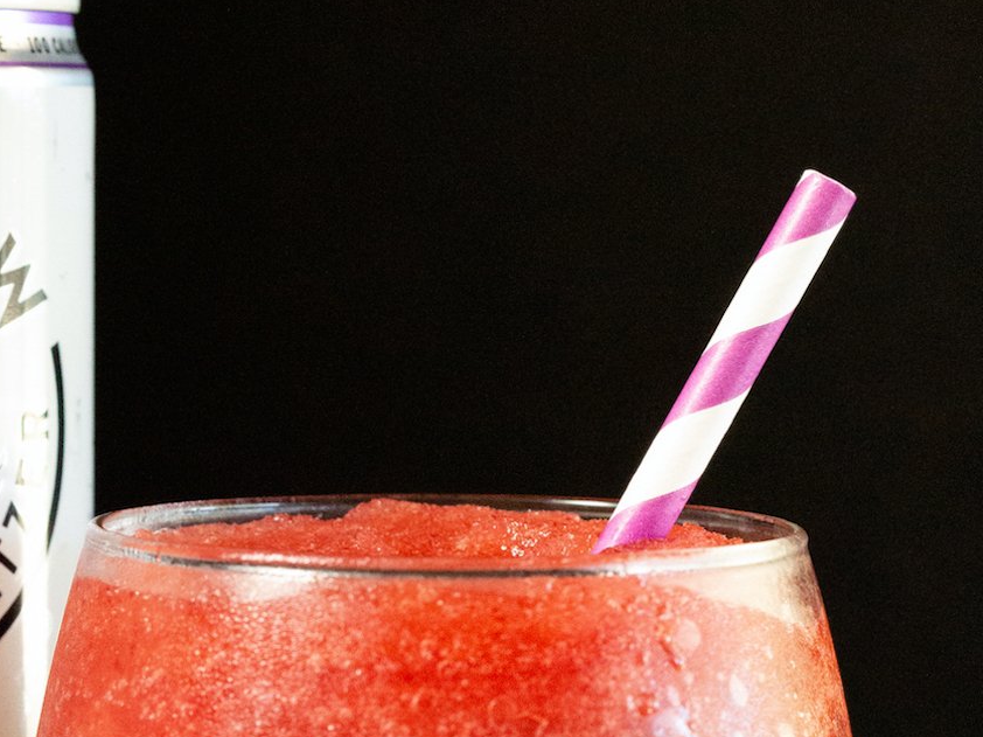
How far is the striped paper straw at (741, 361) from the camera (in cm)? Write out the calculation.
Edge pixels: (834, 180), (627, 547)
Real size ≈ 4.4 cm
Apparent size = sqrt((834 - 627)^2 + (547 - 180)^2) = 421 px
Focal length ≈ 5080 px
Depth = focal length * real size / apparent size = 5080 * 4.4 / 421 = 53.1 cm
